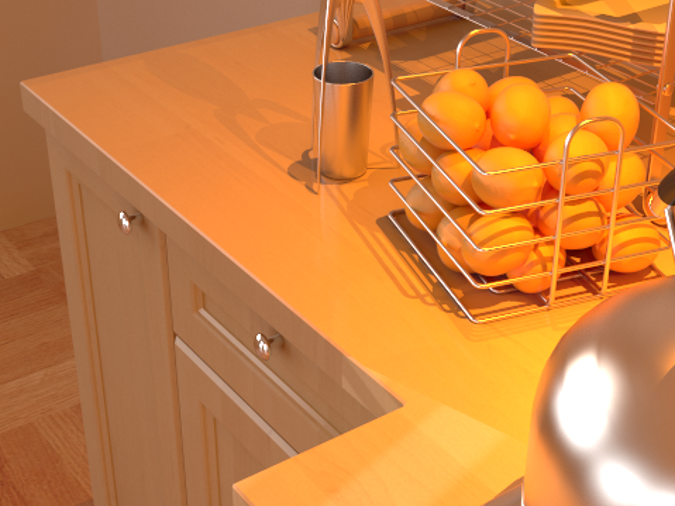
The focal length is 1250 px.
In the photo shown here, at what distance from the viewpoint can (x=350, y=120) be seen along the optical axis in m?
1.20

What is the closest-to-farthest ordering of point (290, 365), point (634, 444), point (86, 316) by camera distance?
point (634, 444) < point (290, 365) < point (86, 316)

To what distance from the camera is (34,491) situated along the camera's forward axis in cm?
216

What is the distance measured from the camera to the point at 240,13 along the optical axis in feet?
7.42

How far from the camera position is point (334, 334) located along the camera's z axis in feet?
3.32

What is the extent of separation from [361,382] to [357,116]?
12.6 inches

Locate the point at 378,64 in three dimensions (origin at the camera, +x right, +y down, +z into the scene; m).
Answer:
(0.05, -0.23, 1.50)

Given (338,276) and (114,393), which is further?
(114,393)

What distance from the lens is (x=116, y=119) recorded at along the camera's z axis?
1363 millimetres

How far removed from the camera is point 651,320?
70 cm

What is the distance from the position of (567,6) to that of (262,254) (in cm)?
40

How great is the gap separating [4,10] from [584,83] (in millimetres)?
1618

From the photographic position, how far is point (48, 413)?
2.33 m

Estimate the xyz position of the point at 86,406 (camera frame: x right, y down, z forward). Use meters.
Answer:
(-0.33, 0.20, 1.68)

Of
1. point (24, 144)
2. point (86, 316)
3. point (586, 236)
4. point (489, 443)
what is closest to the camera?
point (489, 443)

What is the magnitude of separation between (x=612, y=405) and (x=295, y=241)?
0.51 m

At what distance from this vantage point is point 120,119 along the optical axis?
4.47 feet

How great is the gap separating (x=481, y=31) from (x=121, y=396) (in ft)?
2.35

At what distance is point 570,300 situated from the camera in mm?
1044

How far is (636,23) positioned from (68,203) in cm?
70

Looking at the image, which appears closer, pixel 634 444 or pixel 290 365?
pixel 634 444

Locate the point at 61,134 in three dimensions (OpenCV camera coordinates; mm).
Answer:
(-303, -130, 1385)

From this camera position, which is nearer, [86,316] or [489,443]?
[489,443]
